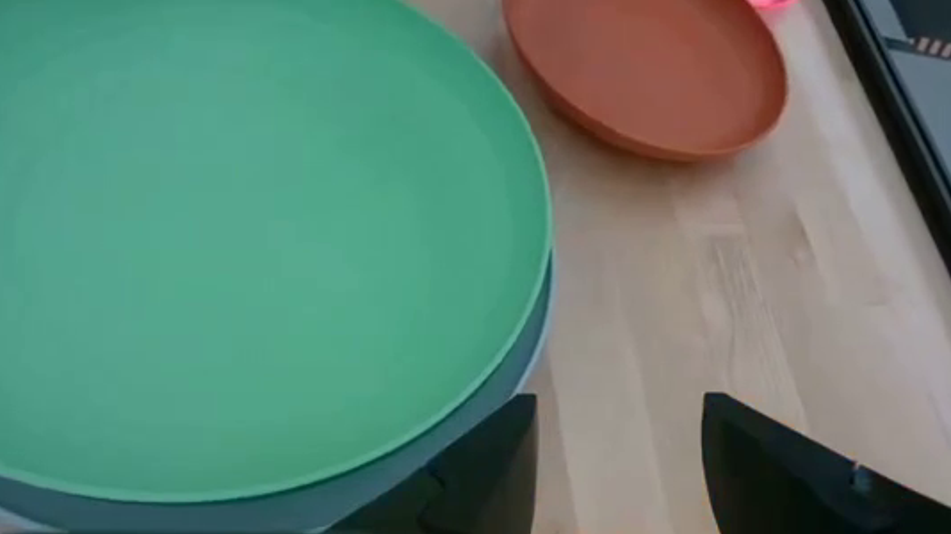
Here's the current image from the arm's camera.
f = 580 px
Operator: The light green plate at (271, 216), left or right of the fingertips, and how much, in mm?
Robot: 136 millimetres left.
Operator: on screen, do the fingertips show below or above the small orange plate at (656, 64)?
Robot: Below.
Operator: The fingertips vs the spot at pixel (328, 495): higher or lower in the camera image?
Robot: Higher.
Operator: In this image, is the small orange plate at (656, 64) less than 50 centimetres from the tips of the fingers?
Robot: Yes.
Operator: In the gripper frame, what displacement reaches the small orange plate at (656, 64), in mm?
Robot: 53 millimetres right; 79 millimetres up; 330 millimetres forward.
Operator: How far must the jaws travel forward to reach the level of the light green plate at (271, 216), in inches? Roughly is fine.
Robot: Around 6 inches.
